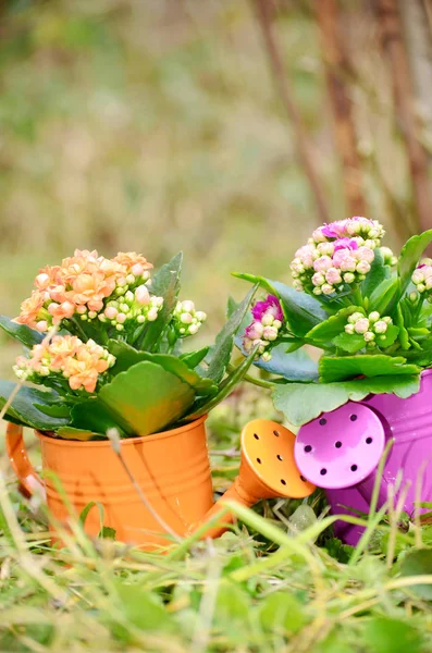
Pixel (179,381) is how far from the camera?

The distance between the lens and pixel (179,381) is 639 mm.

Depth reading at the green leaf located at (336,395)?

As far as I can tell, the green leaf located at (336,395) is 643 mm from the camera.

The flower cluster located at (90,291) is how far from the camera?

Along the camera's viewing axis, the flower cluster located at (90,291) is 637 mm out.

Can you tell how far the watering can spout located at (259,475) is from the camera?

The range from the camera to the watering can spout located at (259,475) is 656 mm.

What's the camera's distance to the watering can handle?

The watering can handle appears at a camera distance of 724 mm.

What's the z-distance of the orange watering can located at (157,480) from the camera?

From where the picture was taken, the orange watering can located at (157,480) is about 661 mm away.

What's the 3D distance the flower cluster located at (90,291) to the watering can handle located at (22,461)?

Straight-line distance, the flower cluster located at (90,291) to the watering can handle located at (22,461): 149 mm.

